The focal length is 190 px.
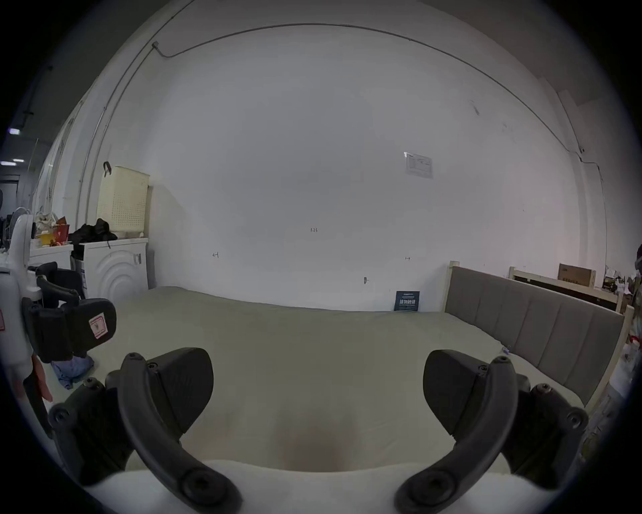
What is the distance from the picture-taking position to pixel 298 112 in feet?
3.442

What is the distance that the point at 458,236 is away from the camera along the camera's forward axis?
114.0cm

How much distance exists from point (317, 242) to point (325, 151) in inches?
22.94

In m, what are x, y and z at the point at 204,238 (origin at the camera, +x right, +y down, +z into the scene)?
(-0.797, -0.131, 1.136)

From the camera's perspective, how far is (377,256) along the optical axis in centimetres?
115.2

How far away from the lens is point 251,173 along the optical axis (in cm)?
109.6

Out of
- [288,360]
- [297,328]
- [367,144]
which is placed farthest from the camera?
[367,144]

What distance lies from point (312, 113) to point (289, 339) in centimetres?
134.7

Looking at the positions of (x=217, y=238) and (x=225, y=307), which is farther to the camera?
(x=217, y=238)

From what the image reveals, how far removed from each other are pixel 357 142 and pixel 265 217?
0.773m

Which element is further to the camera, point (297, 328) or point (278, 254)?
point (278, 254)

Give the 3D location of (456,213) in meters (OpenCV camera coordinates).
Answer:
(0.978, -0.316, 1.126)

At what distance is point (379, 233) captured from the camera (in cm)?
113.8

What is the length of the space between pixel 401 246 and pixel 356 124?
87.1 centimetres

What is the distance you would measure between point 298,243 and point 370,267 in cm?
47.1

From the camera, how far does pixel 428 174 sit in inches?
43.37

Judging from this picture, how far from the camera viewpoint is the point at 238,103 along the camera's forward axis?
3.362 ft

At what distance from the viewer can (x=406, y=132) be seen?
42.09 inches

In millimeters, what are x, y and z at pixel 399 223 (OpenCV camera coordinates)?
(496, -218, 1133)

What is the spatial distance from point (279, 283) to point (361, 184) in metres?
0.801

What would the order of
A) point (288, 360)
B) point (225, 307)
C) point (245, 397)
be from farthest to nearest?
1. point (225, 307)
2. point (288, 360)
3. point (245, 397)

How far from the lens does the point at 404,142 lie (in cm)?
107.8

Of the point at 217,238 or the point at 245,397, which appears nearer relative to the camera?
the point at 245,397
